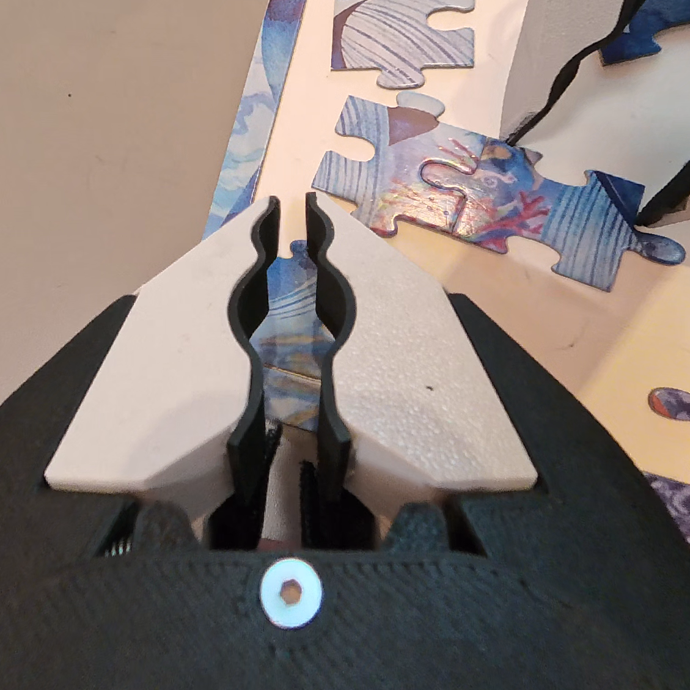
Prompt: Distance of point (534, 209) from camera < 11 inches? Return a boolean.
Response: True

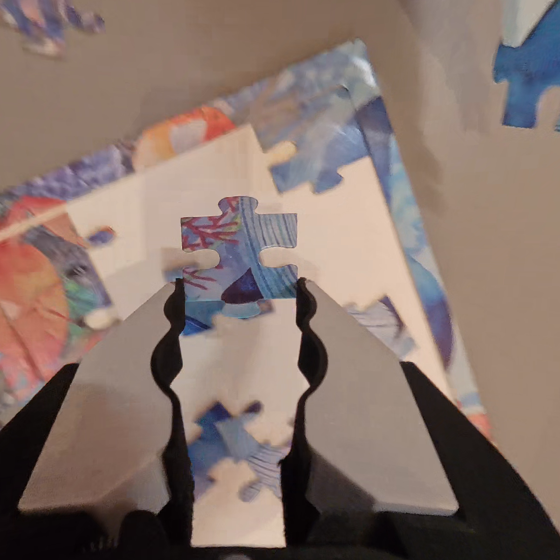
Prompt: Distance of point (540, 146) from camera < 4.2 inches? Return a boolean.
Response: False

